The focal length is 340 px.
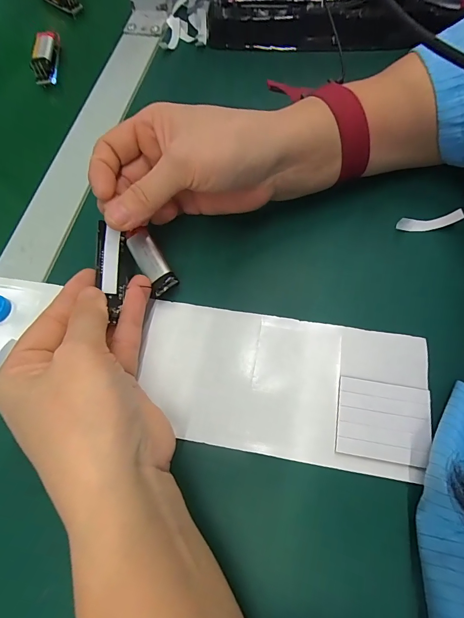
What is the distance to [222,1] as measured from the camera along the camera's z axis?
31.7cm

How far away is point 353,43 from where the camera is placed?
12.22 inches

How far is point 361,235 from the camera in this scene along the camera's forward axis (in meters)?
0.24

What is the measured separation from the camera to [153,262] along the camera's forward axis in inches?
8.48

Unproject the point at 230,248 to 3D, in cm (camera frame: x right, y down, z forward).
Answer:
(-0.1, -4.2, 23.6)

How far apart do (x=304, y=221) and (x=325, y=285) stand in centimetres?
4.8

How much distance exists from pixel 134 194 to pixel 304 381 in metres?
0.14

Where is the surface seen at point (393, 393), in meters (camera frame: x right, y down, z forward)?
(0.090, 0.047, 0.191)

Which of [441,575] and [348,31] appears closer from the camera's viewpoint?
[441,575]

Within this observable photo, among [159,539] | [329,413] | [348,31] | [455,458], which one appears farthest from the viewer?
[348,31]

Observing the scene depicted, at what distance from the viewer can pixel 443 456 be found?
15.3cm

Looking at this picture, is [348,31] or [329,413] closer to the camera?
[329,413]

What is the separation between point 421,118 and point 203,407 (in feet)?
0.71

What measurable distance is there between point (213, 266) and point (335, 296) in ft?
0.28

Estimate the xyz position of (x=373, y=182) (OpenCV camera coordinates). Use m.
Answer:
(0.100, -0.090, 0.241)

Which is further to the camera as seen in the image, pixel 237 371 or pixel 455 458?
pixel 237 371

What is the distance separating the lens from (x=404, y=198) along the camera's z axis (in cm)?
24.3

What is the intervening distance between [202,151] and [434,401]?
0.18 meters

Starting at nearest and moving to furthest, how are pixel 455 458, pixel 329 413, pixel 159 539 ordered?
pixel 159 539 → pixel 455 458 → pixel 329 413

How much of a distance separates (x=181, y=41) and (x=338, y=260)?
0.908 feet

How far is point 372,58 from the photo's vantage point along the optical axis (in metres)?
0.32

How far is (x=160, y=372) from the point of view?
0.20 m

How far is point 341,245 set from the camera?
0.787 ft
